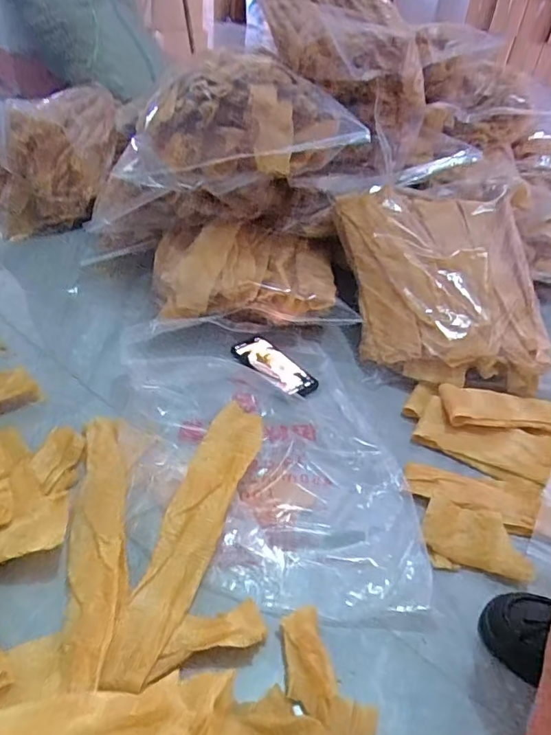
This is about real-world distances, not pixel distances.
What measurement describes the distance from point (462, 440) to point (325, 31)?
26.82 inches

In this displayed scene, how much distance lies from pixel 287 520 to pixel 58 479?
31.0cm

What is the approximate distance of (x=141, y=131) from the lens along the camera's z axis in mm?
903

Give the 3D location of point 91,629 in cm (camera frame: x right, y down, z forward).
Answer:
(-18.4, 26.2, 50.5)

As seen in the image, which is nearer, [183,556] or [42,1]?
[183,556]

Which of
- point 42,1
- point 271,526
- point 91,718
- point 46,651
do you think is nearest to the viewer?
point 91,718

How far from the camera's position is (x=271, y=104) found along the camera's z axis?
33.67 inches

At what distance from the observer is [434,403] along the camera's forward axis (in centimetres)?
83.5

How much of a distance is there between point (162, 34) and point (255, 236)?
5.571ft

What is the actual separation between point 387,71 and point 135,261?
620 mm

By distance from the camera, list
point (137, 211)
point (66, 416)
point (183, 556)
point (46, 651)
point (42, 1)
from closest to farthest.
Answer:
1. point (46, 651)
2. point (183, 556)
3. point (66, 416)
4. point (137, 211)
5. point (42, 1)

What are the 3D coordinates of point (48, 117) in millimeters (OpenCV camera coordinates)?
(-472, -519, 1047)

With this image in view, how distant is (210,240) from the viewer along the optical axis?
0.959 m

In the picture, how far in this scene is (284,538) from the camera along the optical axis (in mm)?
633

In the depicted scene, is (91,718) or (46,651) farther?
(46,651)

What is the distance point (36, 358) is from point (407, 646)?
0.723 m

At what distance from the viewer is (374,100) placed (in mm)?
938

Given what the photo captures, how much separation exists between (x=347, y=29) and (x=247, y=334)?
1.795 ft

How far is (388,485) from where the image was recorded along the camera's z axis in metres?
0.710

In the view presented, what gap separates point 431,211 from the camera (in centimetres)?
97.7

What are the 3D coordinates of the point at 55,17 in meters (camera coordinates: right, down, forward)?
(-0.793, -1.261, 1.816)

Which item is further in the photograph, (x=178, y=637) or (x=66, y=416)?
(x=66, y=416)

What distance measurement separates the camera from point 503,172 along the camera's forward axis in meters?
1.051
